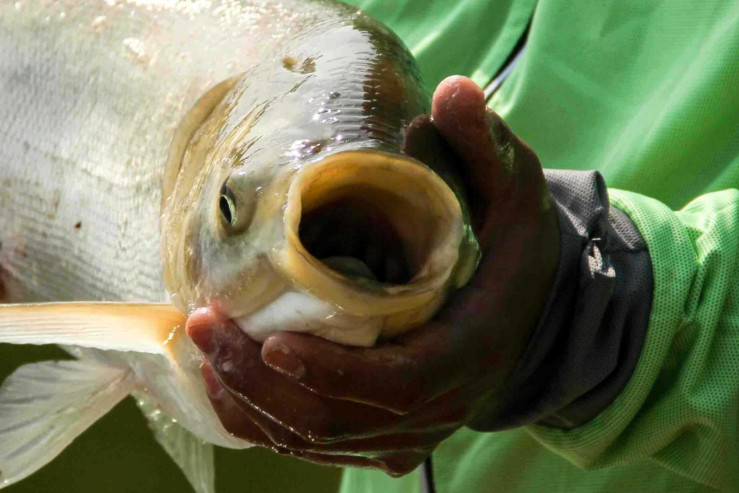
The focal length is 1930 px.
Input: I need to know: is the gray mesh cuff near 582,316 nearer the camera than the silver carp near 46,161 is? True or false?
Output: True
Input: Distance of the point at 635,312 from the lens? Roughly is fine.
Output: Approx. 71 cm
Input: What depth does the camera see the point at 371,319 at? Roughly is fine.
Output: Approx. 63 cm
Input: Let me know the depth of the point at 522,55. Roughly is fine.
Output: Approx. 86 cm
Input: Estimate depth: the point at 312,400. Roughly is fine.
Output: Approx. 65 cm
